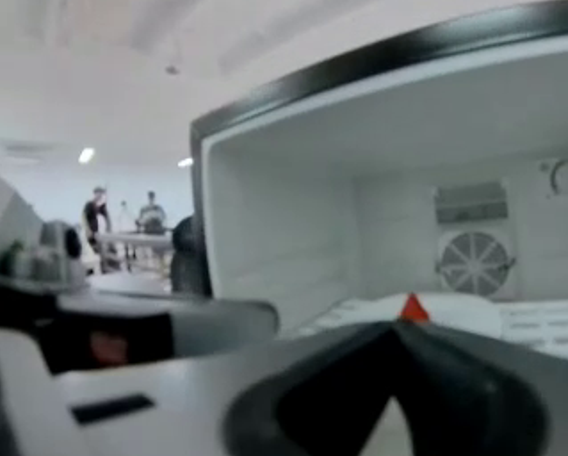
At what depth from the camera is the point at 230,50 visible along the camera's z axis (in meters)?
3.433

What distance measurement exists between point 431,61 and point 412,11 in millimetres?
3397

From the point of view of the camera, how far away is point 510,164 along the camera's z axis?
215mm

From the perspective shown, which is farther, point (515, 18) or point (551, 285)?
point (551, 285)

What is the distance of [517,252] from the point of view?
0.220 meters

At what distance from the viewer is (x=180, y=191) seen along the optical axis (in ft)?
12.689

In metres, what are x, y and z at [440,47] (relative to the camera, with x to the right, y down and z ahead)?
(0.066, -0.085, 0.092)

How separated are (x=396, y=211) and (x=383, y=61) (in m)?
0.238

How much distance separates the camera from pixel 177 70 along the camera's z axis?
335.7cm

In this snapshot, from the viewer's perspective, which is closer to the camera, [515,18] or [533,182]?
[515,18]

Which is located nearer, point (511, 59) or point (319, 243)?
point (511, 59)

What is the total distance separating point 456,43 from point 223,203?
0.688 feet

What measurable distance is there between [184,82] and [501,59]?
13.717 ft

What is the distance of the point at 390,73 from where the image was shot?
4.43 inches

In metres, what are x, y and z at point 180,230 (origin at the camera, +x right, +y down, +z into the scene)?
(-0.405, 0.015, 1.111)

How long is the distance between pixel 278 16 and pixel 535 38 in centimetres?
367.0

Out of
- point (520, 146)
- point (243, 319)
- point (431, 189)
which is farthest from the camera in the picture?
point (431, 189)

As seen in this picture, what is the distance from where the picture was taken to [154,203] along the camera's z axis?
3.905 metres

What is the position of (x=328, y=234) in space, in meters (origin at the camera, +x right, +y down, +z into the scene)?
(0.055, 0.008, 0.339)

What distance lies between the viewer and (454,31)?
8.5 cm

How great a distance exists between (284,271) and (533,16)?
0.285 metres

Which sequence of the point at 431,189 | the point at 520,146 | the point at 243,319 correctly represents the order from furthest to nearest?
the point at 431,189
the point at 520,146
the point at 243,319

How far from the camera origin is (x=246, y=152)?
0.236 meters
